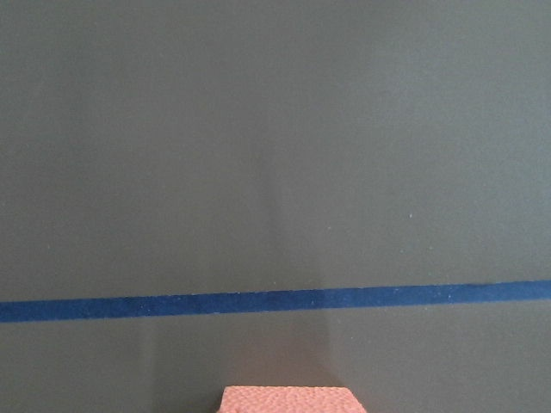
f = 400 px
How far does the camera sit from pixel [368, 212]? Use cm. 21.1 centimeters.
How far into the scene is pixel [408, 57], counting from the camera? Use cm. 22.5 centimeters.
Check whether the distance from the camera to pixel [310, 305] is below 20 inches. Yes.
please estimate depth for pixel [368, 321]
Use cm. 20.2 centimeters.
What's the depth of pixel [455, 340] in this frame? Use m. 0.203 meters.
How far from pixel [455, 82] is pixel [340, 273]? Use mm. 126 millimeters.
